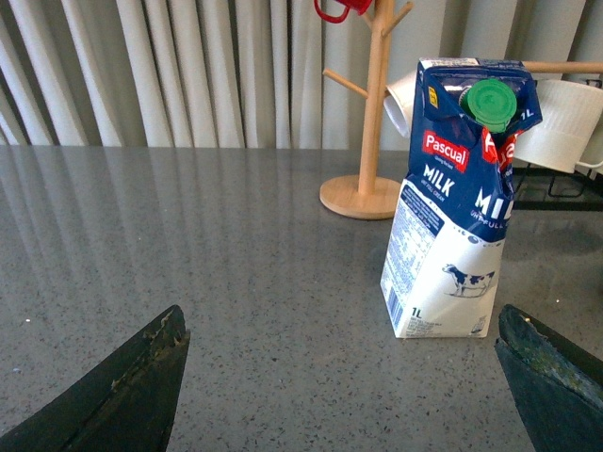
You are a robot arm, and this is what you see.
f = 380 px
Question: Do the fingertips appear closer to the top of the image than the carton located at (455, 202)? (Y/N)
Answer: N.

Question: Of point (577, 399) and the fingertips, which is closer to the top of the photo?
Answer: The fingertips are nearer the top of the photo than point (577, 399).

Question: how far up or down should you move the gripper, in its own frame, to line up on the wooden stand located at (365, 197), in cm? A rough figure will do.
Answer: Move the gripper 14 cm down.

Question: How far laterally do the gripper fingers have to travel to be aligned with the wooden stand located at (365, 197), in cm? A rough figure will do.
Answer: Maybe 8 cm right.

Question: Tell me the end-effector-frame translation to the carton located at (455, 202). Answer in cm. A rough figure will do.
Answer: It's 9 cm right, 4 cm down and 14 cm forward in the gripper's frame.

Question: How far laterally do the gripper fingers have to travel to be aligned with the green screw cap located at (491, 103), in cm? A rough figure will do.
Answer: Maybe 10 cm right.

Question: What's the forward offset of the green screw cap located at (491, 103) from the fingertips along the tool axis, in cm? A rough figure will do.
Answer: 15 cm along the approach axis.

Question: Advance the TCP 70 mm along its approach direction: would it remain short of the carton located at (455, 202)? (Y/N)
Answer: Y

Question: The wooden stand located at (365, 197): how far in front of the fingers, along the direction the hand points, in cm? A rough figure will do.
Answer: It's 38 cm.

